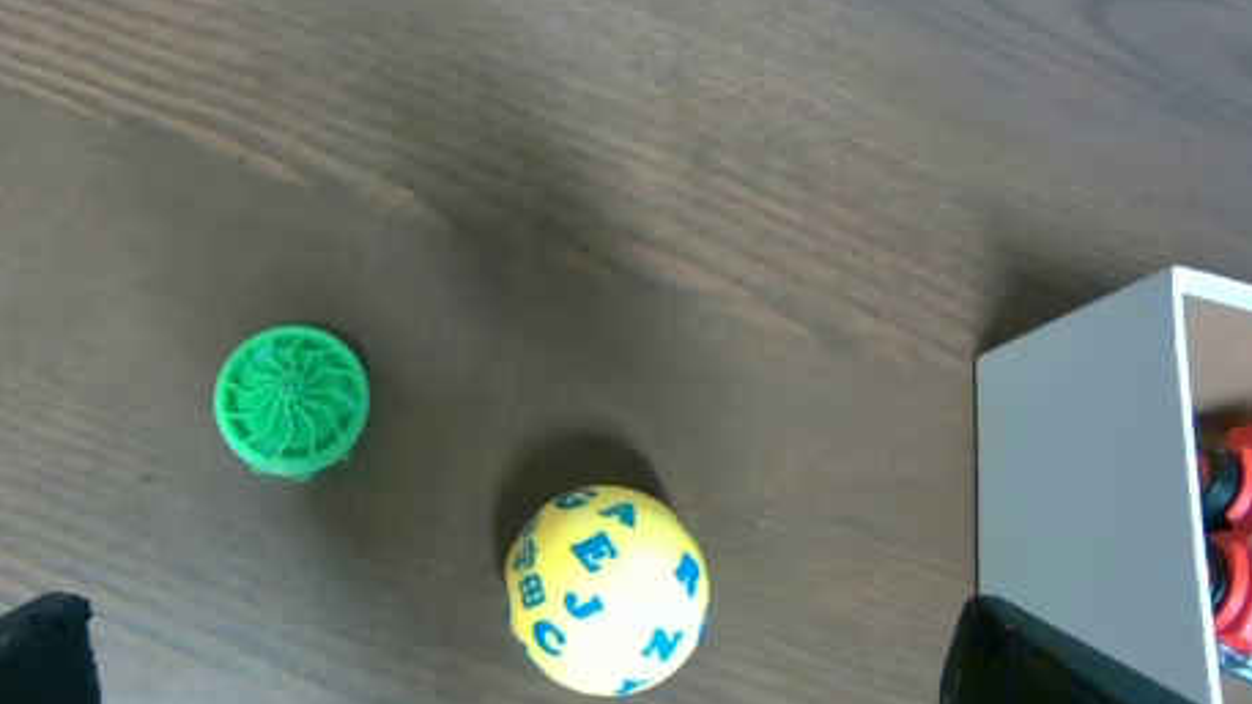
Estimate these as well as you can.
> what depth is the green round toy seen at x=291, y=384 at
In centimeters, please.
It's about 30.4 cm away.
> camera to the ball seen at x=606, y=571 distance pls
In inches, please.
About 10.4 in.
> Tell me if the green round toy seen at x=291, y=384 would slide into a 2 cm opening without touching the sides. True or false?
false
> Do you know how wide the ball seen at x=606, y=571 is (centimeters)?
6.2 cm or so.
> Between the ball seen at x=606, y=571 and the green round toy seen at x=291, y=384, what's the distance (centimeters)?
Just about 12.3 cm.
